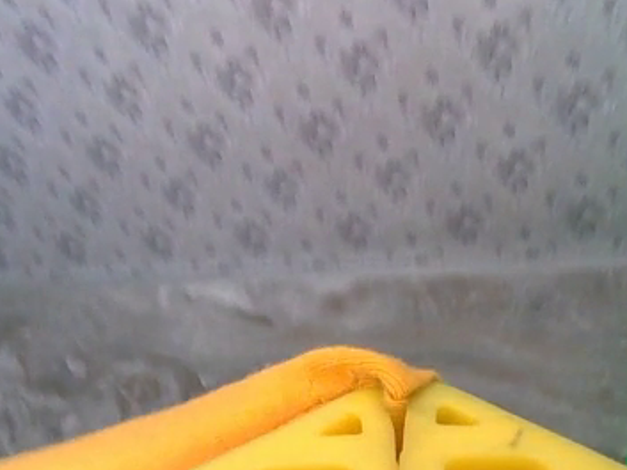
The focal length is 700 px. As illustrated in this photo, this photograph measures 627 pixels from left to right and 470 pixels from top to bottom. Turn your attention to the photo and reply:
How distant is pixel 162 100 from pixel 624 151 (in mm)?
421

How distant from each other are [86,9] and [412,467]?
0.604 metres

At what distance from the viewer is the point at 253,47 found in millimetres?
586

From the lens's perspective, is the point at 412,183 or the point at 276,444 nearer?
the point at 276,444

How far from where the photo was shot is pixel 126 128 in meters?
0.690

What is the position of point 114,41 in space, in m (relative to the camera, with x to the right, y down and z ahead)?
(-0.174, -0.171, 0.615)

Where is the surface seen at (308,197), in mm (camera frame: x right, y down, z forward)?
(-4, -38, 705)

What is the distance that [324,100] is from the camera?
0.610 metres

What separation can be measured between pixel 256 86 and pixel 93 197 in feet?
0.860

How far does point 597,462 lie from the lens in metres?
0.070

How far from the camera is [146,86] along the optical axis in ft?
2.115

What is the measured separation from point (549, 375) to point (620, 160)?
0.197 m

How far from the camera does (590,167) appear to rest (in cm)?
59.8

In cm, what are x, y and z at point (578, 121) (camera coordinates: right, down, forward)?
(22.6, -9.6, 56.6)

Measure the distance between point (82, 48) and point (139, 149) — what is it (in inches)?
4.61

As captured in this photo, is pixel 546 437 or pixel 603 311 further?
pixel 603 311

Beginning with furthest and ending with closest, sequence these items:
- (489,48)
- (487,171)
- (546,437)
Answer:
(487,171) > (489,48) > (546,437)

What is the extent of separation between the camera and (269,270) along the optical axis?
0.773 metres

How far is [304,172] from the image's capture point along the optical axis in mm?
681

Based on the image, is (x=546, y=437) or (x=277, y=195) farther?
(x=277, y=195)

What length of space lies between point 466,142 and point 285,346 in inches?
10.38

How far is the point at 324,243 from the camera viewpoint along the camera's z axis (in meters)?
0.749

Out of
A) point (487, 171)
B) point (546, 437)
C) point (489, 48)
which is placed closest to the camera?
point (546, 437)
